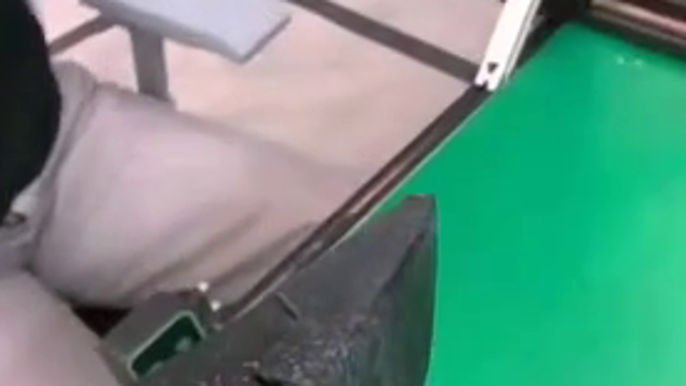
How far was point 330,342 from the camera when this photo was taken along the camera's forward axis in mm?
69

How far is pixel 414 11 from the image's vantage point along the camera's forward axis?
2255mm

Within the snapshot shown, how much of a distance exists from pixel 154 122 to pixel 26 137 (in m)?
0.126

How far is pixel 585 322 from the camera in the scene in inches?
18.89

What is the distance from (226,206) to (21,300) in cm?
19.1

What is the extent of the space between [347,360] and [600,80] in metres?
0.609

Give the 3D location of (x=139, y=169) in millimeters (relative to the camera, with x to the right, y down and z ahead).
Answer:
(-196, -27, 867)

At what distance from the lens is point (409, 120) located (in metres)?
1.919

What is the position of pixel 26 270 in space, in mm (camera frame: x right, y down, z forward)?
(-298, 71, 874)

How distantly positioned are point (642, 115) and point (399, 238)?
554 millimetres

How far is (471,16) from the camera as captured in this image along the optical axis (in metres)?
2.188

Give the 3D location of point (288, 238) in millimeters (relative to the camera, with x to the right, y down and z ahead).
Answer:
(-48, 43, 831)

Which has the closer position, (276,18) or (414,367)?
(414,367)

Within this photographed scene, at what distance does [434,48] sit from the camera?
83.13 inches

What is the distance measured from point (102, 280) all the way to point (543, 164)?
1.590 feet

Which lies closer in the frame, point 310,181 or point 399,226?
point 399,226

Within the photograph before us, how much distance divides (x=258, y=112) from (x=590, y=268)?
1.603 m

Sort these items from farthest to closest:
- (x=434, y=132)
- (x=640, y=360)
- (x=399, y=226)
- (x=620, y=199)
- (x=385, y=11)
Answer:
(x=385, y=11) → (x=434, y=132) → (x=620, y=199) → (x=640, y=360) → (x=399, y=226)

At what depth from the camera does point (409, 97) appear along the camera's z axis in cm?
198.4

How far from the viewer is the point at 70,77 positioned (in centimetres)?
93.9

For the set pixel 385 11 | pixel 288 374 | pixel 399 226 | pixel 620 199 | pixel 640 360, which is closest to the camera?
pixel 288 374

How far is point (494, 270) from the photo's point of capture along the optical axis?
1.714ft

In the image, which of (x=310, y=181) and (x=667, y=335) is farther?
(x=310, y=181)
